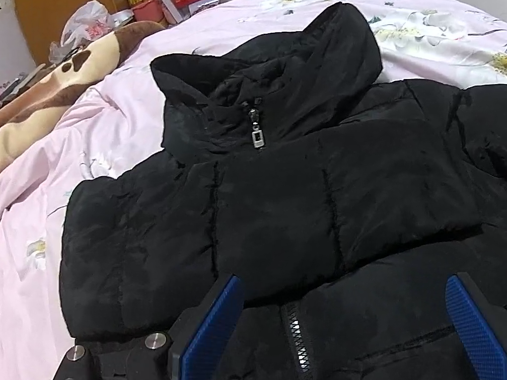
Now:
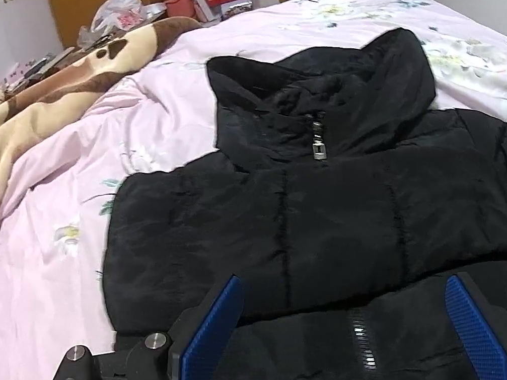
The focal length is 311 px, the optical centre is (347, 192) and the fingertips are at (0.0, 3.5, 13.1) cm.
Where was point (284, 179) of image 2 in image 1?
[215, 171]
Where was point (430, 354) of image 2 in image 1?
[369, 351]
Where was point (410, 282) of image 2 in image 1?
[347, 271]
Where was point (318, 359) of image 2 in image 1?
[257, 357]
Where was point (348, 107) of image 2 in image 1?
[286, 90]
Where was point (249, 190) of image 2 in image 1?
[183, 185]
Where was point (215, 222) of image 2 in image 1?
[152, 222]
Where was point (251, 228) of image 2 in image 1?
[180, 225]
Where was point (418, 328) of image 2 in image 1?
[355, 323]
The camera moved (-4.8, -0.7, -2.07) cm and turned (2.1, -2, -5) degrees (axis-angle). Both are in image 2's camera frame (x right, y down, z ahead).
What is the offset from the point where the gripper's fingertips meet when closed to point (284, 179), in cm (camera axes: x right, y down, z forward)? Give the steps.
Same point in image 1: (215, 171)
Lens distortion: too large to triangulate
Depth: about 28.6 cm
Right of the camera = (x - centre x) * depth / focal length = (284 - 347) * 28.6 / 311 = -5.8 cm
Down from the camera = (y - centre y) * depth / focal length = (179 - 192) * 28.6 / 311 = -1.2 cm
Offset = (right, down, depth) - fingertips = (-5.8, -1.2, 28.6) - (0.0, 3.5, 13.1) = (-5.8, -4.7, 15.5) cm
Would closing now pinch that exact spot? no
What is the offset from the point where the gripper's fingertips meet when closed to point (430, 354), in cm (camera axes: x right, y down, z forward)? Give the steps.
Same point in image 1: (369, 351)
Lens distortion: too large to triangulate
Depth: about 18.9 cm
Right of the camera: about 5.8 cm
Down from the camera: about 11.2 cm
Offset = (right, down, depth) - fingertips = (5.8, 11.2, 18.9) - (0.0, 3.5, 13.1) = (5.8, 7.7, 5.8) cm
Would closing now pinch that exact spot? no
